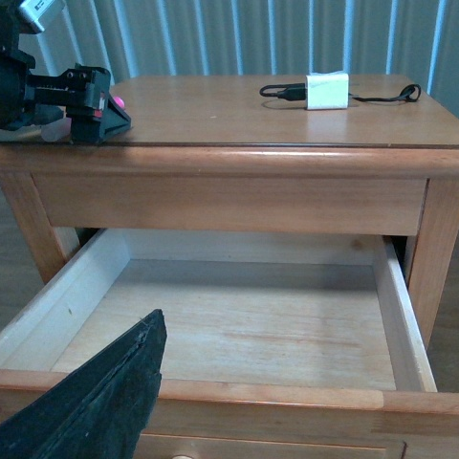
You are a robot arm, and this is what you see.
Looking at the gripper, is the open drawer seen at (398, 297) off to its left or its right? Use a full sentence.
With the gripper as reference, the open drawer seen at (398, 297) sits to the right.
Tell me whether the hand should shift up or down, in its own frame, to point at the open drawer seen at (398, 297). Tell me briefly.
Go down.
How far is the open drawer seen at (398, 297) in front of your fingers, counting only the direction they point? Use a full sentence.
Along the tool axis, the open drawer seen at (398, 297) sits beyond the tool tip by 0.201 meters.
